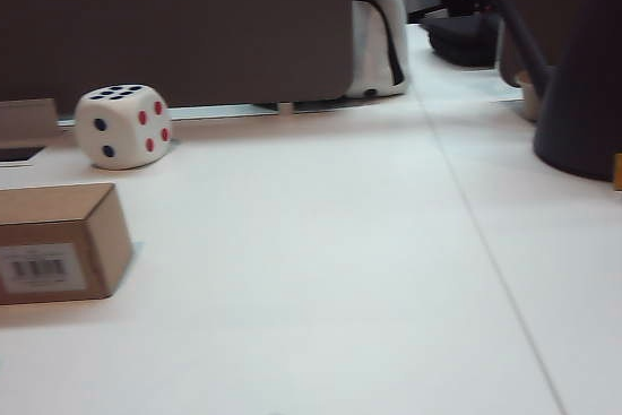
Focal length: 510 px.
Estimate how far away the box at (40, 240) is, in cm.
39.7
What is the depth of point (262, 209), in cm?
50.2
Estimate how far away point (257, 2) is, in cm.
68.0
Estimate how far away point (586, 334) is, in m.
0.323
